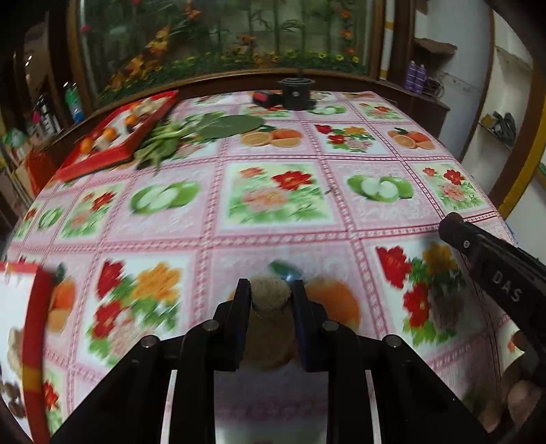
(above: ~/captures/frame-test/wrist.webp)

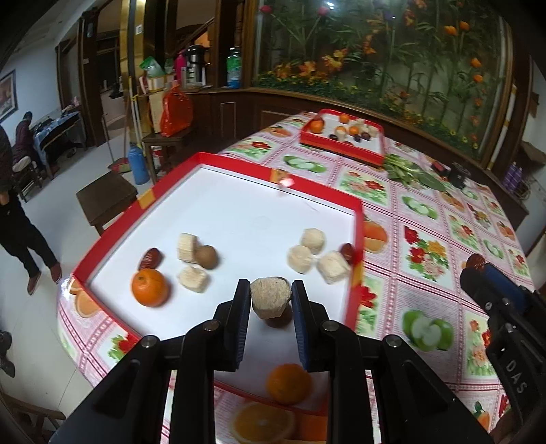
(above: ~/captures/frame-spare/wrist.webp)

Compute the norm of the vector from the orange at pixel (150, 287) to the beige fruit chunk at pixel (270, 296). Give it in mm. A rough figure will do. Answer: about 93 millimeters
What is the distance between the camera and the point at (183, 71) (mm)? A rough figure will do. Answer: about 1150 millimeters
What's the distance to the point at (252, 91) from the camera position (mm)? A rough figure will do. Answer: about 1097 millimeters
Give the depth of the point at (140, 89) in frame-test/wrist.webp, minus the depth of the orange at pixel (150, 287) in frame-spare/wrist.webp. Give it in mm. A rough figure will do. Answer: 634 millimeters
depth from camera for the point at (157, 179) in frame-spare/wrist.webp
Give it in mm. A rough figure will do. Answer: about 1350 millimeters
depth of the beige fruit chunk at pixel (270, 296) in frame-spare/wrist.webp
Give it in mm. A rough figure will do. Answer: about 119 millimeters
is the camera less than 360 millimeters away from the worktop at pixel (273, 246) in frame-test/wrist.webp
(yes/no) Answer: yes
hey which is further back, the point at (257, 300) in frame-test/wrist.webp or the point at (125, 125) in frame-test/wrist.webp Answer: the point at (125, 125) in frame-test/wrist.webp
